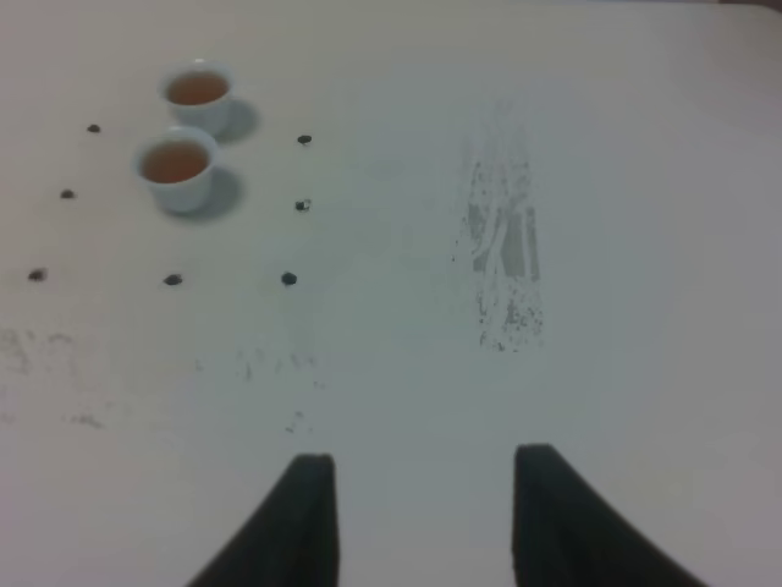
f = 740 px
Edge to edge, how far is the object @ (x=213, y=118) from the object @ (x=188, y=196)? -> ~2.8 centimeters
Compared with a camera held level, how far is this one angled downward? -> ~52°
